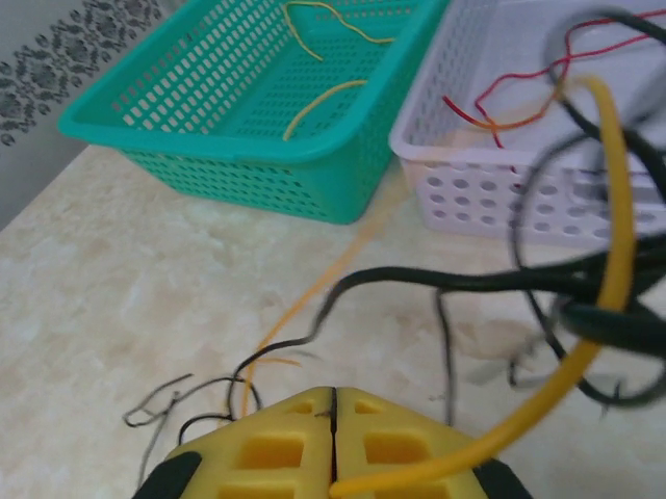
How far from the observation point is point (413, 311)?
249 mm

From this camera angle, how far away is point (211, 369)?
26.5 cm

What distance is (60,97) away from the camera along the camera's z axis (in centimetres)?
53.4

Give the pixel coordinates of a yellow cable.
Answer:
[614,208]

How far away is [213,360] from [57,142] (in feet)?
1.487

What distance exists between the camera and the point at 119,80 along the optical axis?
1.121 feet

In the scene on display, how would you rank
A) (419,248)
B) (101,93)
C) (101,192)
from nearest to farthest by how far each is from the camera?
(419,248)
(101,93)
(101,192)

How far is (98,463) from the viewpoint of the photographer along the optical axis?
24.8 centimetres

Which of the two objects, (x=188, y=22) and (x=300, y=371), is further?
(x=188, y=22)

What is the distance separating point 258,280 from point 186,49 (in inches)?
9.72

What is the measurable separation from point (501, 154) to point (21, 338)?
384 millimetres

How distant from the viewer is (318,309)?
10.59 inches

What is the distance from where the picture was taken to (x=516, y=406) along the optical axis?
0.663ft

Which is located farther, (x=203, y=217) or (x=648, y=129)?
(x=203, y=217)

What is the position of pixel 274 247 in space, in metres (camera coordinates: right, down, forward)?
(-0.045, -0.005, 0.313)

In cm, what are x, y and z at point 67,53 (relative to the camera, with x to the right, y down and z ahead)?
(-35.0, -26.3, 53.2)

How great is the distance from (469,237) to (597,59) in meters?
0.206

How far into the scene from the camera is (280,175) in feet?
0.824
